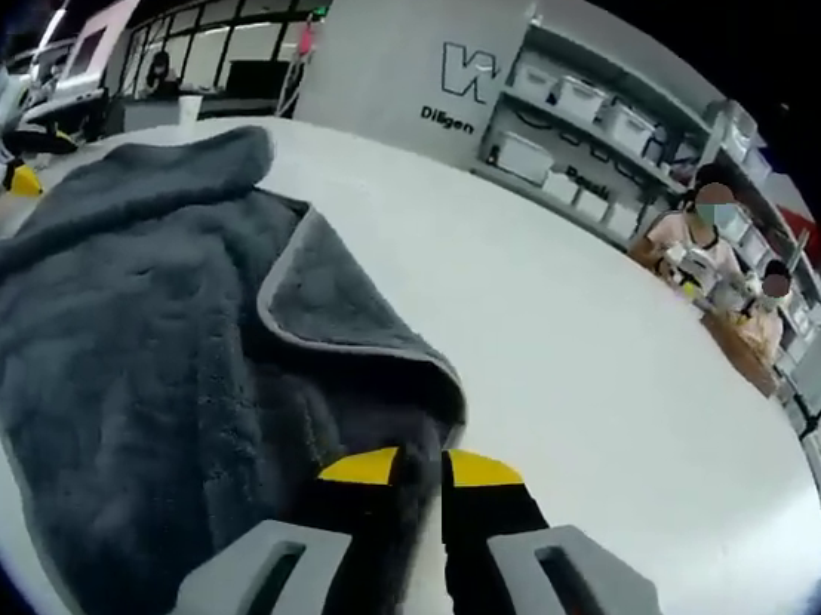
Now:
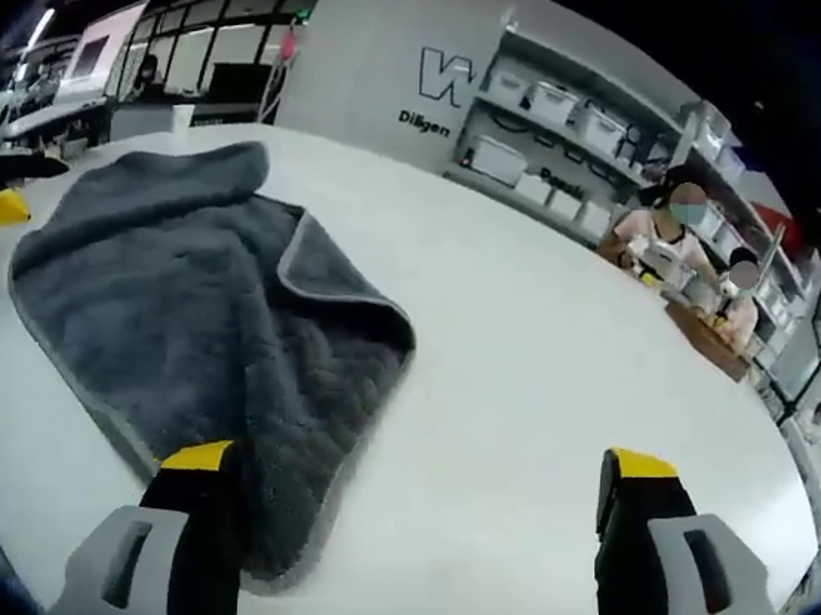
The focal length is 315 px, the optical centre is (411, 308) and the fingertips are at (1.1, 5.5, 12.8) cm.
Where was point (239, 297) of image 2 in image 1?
[202, 342]
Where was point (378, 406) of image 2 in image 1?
[414, 527]
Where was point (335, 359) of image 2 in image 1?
[344, 447]
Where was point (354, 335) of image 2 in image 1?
[375, 402]
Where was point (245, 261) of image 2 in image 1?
[223, 279]
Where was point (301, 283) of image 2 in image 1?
[291, 319]
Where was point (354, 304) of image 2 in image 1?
[373, 358]
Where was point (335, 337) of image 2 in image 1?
[344, 404]
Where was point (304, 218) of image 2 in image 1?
[308, 216]
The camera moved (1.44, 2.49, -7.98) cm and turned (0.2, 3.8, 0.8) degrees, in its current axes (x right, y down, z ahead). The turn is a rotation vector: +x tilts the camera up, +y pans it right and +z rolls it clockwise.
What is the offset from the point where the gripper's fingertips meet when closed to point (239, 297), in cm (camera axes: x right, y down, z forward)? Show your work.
Match in image 1: (202, 342)
Lens distortion: too large to triangulate
Estimated depth ≈ 19.5 cm
Right of the camera ≈ -11.9 cm
Down from the camera ≈ -0.8 cm
From the fingertips = (right, down, depth) − fingertips = (-11.9, -0.8, 19.5) − (1.1, 5.5, 12.8) = (-13.0, -6.3, 6.7) cm
If I closed now, would that point be between the fingertips? no
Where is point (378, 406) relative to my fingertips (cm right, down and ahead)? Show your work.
Match in image 1: (414, 527)
Lens distortion: too large to triangulate
Estimated depth ≈ 17.7 cm
Right of the camera ≈ -1.9 cm
Down from the camera ≈ 5.8 cm
From the fingertips = (right, down, depth) − fingertips = (-1.9, 5.8, 17.7) − (1.1, 5.5, 12.8) = (-3.0, 0.3, 4.9) cm
If I closed now, would that point be between the fingertips? no
